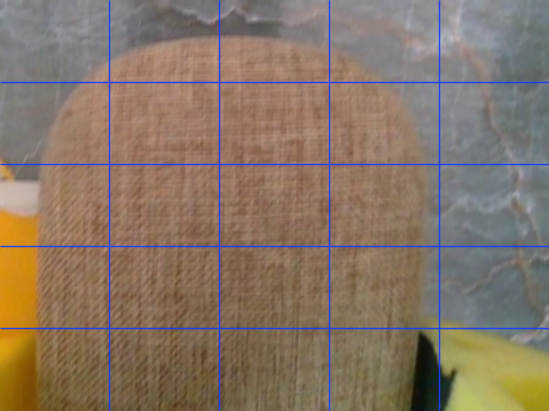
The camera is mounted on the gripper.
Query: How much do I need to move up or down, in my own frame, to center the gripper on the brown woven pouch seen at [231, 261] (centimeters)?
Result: up: 2.9
